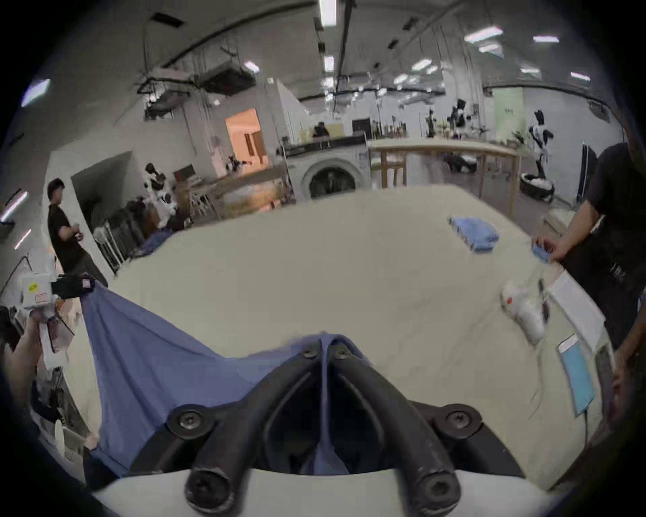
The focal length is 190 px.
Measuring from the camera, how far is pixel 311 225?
674mm

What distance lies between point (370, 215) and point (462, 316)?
0.46 meters

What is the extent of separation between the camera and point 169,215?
2.96 meters

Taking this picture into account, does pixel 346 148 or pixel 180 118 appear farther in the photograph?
pixel 180 118

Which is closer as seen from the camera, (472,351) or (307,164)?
(472,351)

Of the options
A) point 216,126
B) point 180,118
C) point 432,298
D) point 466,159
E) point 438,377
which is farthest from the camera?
point 216,126

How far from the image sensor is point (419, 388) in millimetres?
203

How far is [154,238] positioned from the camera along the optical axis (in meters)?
0.94

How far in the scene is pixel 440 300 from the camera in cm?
31.4

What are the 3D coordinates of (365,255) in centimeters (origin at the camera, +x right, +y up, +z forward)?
(10.7, 0.8, 46.9)

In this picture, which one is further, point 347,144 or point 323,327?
point 347,144

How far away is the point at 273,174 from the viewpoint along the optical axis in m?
1.41

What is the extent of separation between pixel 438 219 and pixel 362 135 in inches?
36.10

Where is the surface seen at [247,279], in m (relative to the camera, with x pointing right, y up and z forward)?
(-0.200, -0.054, 0.481)

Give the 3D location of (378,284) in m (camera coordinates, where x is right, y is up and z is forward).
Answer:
(0.114, -0.053, 0.384)

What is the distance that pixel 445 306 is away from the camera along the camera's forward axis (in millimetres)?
299

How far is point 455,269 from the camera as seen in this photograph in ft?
1.19

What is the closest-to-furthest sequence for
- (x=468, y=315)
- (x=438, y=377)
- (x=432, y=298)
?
1. (x=438, y=377)
2. (x=468, y=315)
3. (x=432, y=298)

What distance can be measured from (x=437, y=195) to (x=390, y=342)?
71.9cm

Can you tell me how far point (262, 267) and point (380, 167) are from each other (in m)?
1.26

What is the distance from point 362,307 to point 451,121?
5.15m

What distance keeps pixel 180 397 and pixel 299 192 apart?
54.86 inches

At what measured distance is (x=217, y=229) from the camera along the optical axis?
34.52 inches
